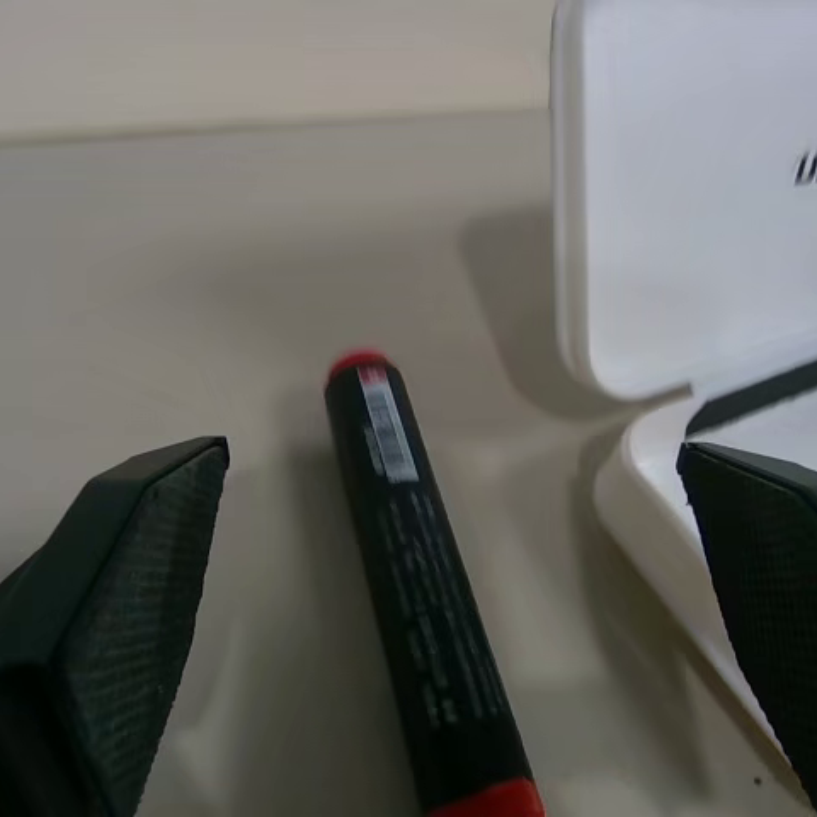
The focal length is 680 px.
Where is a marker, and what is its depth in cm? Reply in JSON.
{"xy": [465, 748], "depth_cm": 10.2}
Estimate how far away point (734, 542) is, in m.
0.09
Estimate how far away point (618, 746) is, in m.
0.12
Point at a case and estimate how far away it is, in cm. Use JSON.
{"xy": [756, 152], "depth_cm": 15.1}
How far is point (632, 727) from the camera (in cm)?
12.1
